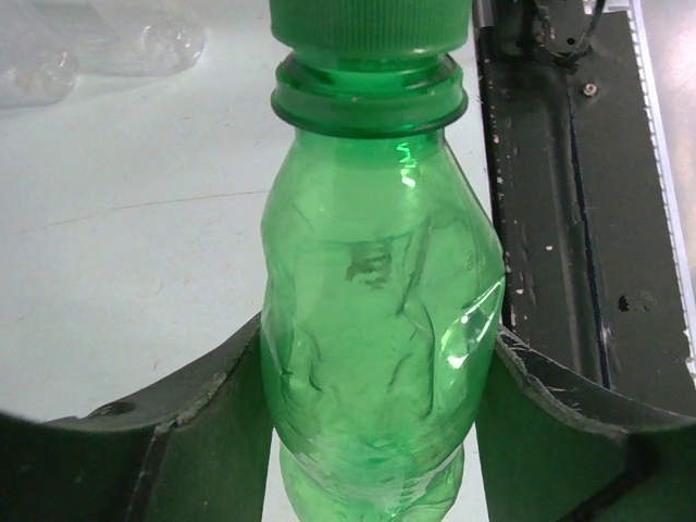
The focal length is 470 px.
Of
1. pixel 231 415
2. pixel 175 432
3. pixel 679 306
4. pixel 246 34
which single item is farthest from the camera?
pixel 246 34

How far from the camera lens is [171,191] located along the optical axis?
14.33 inches

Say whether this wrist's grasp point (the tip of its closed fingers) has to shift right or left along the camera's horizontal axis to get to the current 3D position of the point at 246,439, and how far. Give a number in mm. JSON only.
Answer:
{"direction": "left", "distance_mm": 31}

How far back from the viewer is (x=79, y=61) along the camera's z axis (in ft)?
1.303

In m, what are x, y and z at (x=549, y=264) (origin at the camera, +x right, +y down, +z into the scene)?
(0.143, 0.003, 0.320)

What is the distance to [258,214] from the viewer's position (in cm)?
35.3

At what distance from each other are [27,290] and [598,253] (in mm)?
412

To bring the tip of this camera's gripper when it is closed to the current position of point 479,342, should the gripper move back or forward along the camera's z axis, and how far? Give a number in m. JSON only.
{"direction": "back", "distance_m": 0.052}

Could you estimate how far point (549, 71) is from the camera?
0.349 meters

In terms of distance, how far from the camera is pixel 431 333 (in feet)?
0.281

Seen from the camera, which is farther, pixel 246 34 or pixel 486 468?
pixel 246 34

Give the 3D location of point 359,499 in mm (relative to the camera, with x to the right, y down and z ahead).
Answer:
(3, 56, 109)

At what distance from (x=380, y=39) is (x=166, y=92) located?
368mm

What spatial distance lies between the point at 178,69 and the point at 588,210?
0.337 m

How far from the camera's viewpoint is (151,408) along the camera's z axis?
0.248 feet

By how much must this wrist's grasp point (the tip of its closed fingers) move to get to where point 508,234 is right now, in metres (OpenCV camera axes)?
(0.106, -0.037, 0.179)

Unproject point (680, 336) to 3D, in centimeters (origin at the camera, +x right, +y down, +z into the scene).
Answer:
(22.7, 5.2, 29.9)

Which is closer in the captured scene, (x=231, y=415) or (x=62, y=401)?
(x=231, y=415)

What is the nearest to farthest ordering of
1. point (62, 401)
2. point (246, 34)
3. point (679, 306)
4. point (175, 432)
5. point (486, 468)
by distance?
1. point (175, 432)
2. point (486, 468)
3. point (679, 306)
4. point (62, 401)
5. point (246, 34)

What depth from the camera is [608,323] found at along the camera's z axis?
1.003 ft

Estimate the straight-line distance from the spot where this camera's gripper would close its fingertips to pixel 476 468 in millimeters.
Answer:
206

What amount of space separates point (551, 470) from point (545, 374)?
0.024 m

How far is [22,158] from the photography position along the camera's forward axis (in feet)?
1.256

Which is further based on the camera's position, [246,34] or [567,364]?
[246,34]

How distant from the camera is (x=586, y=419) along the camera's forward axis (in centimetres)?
6.1

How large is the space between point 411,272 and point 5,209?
0.401 metres

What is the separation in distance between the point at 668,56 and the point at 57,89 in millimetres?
488
